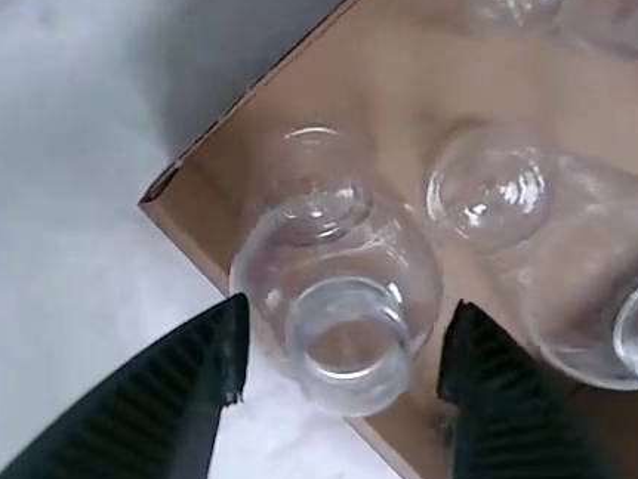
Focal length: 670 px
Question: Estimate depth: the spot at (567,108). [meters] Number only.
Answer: 0.209

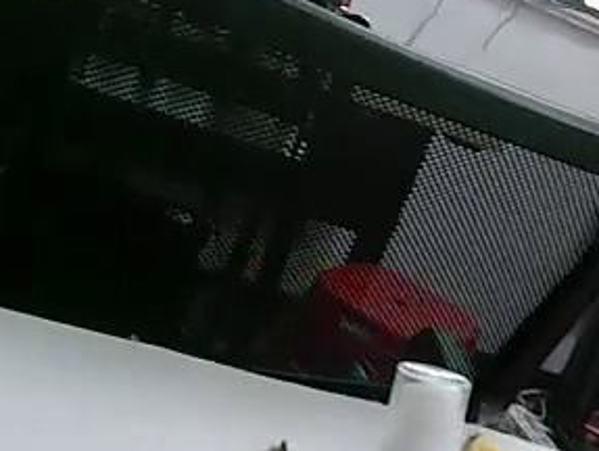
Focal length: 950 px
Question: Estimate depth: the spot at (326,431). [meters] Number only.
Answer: 0.450

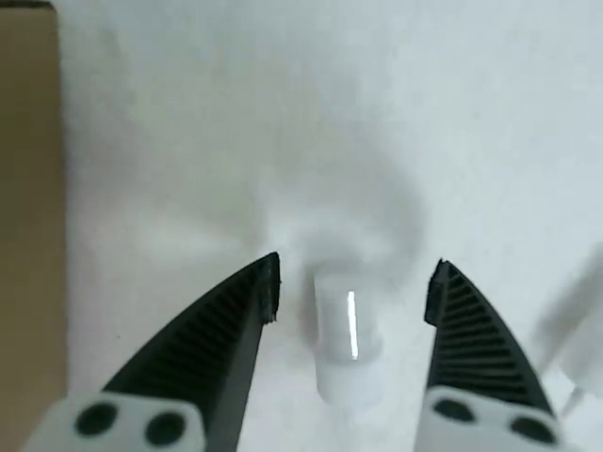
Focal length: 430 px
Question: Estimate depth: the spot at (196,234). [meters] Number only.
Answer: 0.164

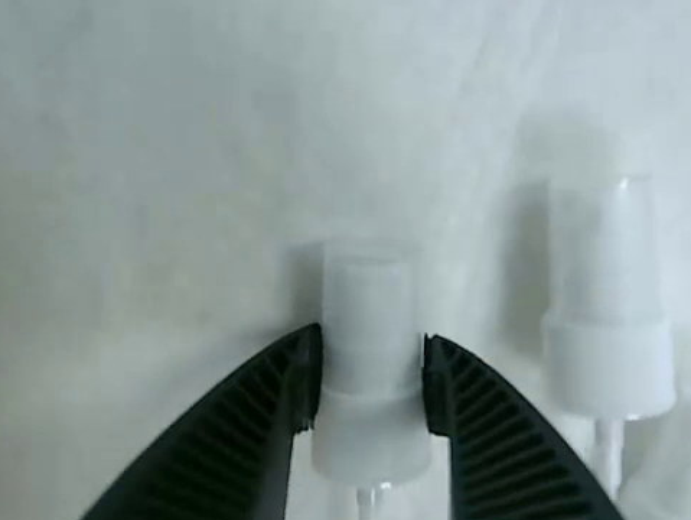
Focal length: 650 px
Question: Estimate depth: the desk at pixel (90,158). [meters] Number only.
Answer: 0.158

